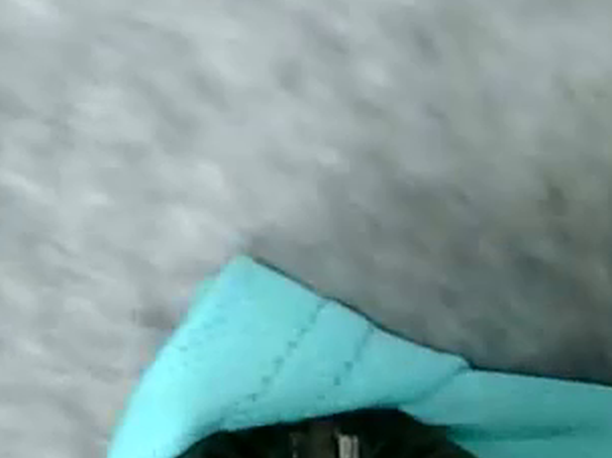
> If I'm looking through this camera, how far away is the teal shirt at pixel column 324, row 356? Reply in plain English.
13.1 centimeters or so.
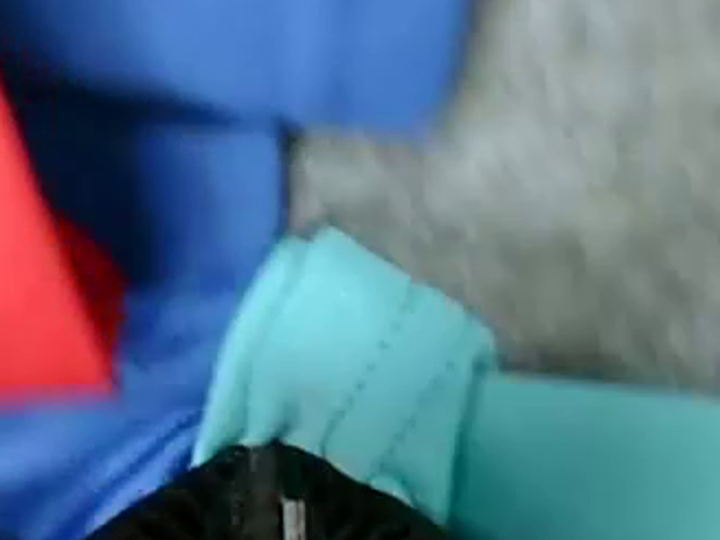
> If I'm looking through this camera, how far away is the spot at column 181, row 538? Reply in plain English.
10.7 centimeters or so.
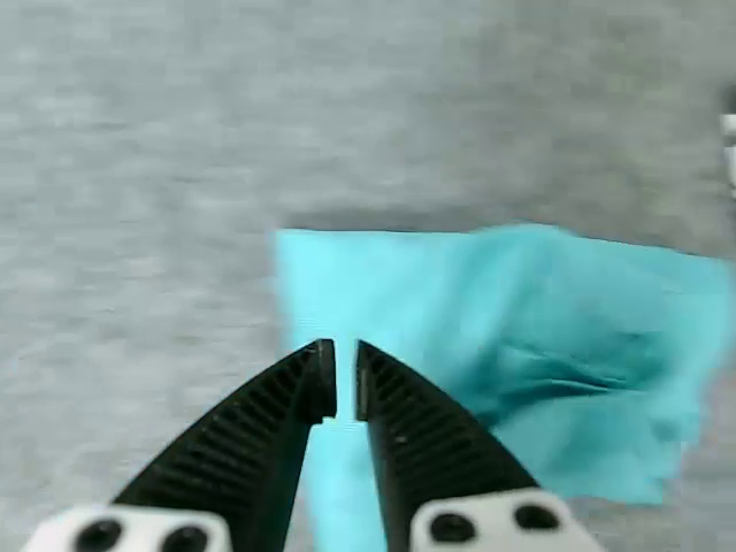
> If I'm looking through this camera, how far away is the teal shirt at pixel column 516, row 334? Reply in plain English.
22.1 centimeters or so.
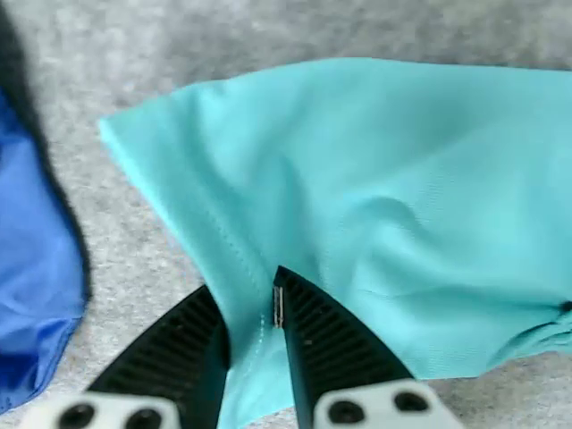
> If I'm looking through this camera, how far away is the spot at column 88, row 124? Reply in plain English.
13.2 centimeters or so.
